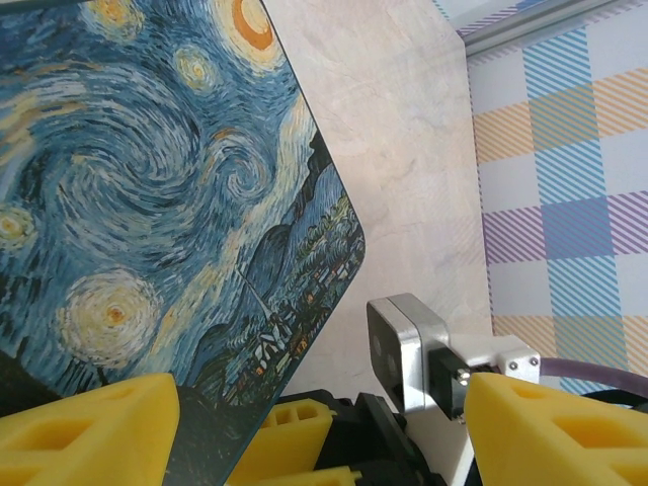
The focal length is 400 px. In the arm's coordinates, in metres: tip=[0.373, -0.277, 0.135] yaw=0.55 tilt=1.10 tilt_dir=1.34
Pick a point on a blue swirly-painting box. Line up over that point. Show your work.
Blue swirly-painting box: at (180, 233)
Where the gripper would land: (216, 384)
Error right in the picture ≈ -0.017 m
Error up in the picture ≈ 0.041 m
Picture right, in the arm's axes = (cos(yaw), sin(yaw)) = (cos(0.55), sin(0.55)) = (0.853, 0.523)
Picture up, in the arm's axes = (-sin(yaw), cos(yaw)) = (-0.523, 0.853)
Move = error right · picture right + error up · picture up = -0.017 · (0.853, 0.523) + 0.041 · (-0.523, 0.853) = (-0.036, 0.026) m
Target = tip + move = (0.373, -0.277) + (-0.036, 0.026) = (0.337, -0.251) m
Length of the move = √((-0.036)² + 0.026²) = 0.044 m
Lined up before the move (within 0.02 m)? 0.044 ≥ 0.02, so no
